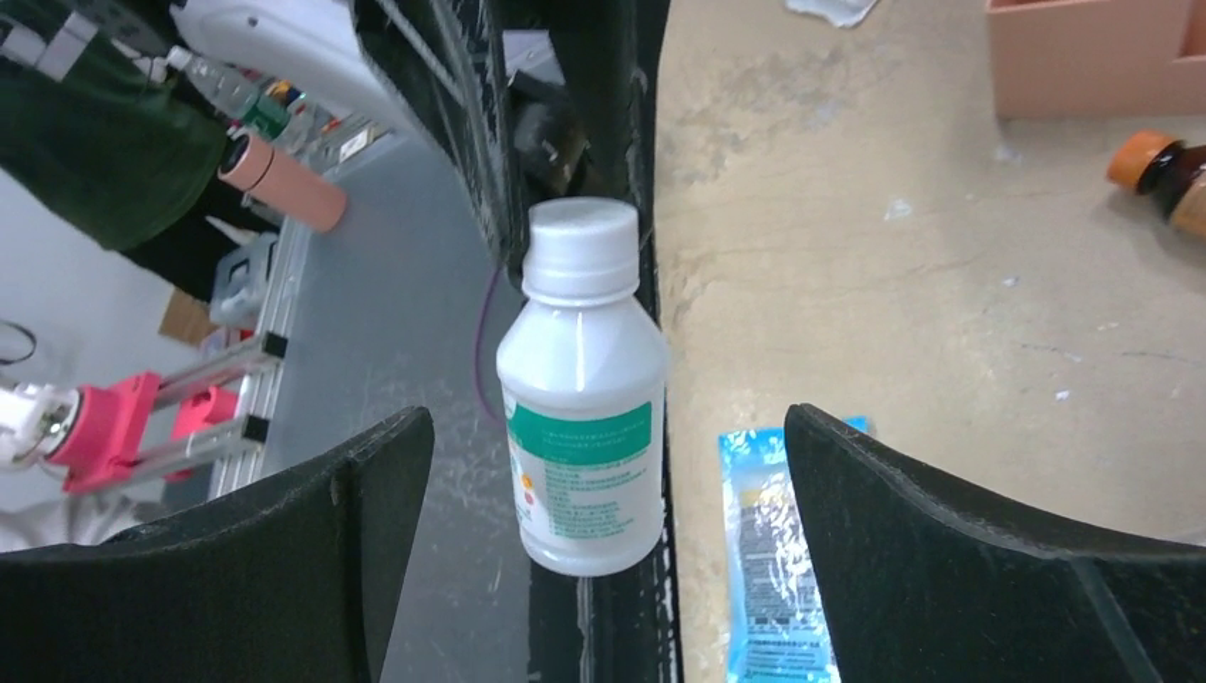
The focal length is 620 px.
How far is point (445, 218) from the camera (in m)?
0.673
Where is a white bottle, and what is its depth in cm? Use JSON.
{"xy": [583, 352], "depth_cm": 14.7}
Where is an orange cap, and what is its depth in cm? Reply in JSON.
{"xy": [1145, 145], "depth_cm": 30.8}
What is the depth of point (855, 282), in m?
0.403
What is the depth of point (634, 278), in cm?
14.8
